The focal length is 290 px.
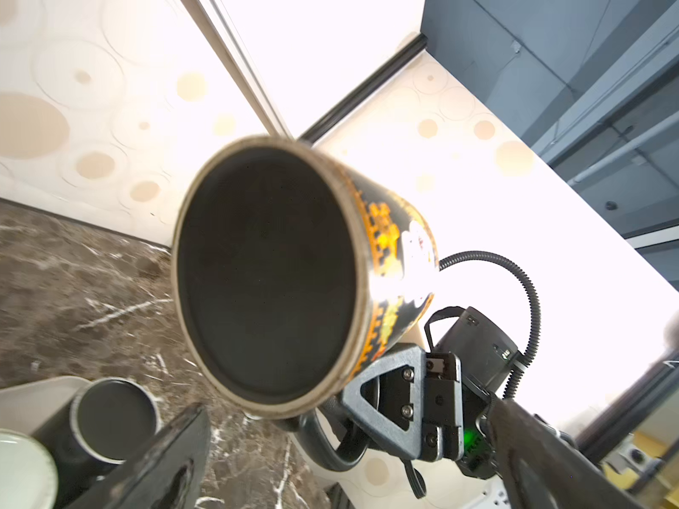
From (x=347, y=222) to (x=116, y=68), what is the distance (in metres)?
0.56

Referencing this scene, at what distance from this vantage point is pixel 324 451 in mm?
143

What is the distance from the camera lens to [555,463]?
64 mm

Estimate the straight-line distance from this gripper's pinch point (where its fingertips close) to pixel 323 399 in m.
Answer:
0.01

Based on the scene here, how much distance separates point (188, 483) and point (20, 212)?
1.955ft

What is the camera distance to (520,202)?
0.74 meters

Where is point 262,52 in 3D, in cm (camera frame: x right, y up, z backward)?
(-15.1, 37.3, -57.0)

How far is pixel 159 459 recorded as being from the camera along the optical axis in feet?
0.24

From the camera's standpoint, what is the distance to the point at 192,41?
19.07 inches

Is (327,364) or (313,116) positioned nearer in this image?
(327,364)

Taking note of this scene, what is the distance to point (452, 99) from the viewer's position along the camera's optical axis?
81.9 centimetres

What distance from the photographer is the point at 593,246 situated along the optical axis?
0.70 meters

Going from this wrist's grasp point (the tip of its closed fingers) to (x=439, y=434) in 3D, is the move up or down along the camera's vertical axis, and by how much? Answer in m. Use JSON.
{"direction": "down", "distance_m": 0.060}

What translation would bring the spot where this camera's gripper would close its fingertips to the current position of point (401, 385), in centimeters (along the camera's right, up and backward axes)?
(3.9, -3.1, -9.6)

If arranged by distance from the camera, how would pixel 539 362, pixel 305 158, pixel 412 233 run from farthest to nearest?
pixel 539 362 > pixel 412 233 > pixel 305 158

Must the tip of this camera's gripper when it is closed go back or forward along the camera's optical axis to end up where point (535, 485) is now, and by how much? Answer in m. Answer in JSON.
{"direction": "back", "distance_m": 0.020}

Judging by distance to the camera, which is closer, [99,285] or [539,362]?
[99,285]

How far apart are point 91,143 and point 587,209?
1.10 meters

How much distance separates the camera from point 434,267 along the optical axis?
0.14 m

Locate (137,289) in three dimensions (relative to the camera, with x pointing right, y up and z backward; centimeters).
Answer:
(-38.7, -6.4, -56.3)

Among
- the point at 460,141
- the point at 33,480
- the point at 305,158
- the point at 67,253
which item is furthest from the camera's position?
the point at 460,141

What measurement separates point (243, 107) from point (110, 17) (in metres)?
0.26

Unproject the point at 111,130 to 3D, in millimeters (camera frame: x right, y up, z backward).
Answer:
(-395, 203, -513)

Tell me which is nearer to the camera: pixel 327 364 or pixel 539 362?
pixel 327 364

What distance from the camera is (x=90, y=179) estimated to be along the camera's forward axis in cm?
55.1

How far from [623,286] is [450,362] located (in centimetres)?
78.4

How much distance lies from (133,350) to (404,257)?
51.6 cm
